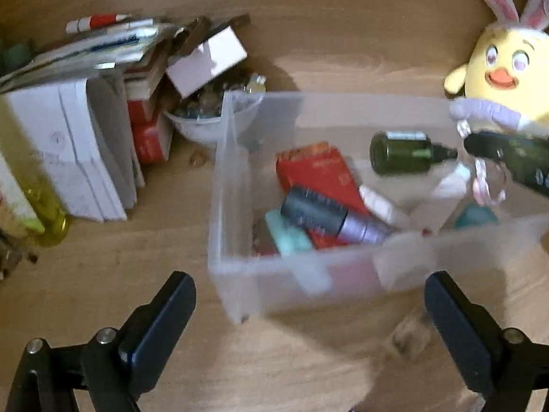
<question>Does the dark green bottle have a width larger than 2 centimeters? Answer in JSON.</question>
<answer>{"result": true}</answer>
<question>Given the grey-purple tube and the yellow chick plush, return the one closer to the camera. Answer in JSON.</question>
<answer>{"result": "grey-purple tube"}</answer>
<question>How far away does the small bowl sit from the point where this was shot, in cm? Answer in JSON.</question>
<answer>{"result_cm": 24.3}</answer>
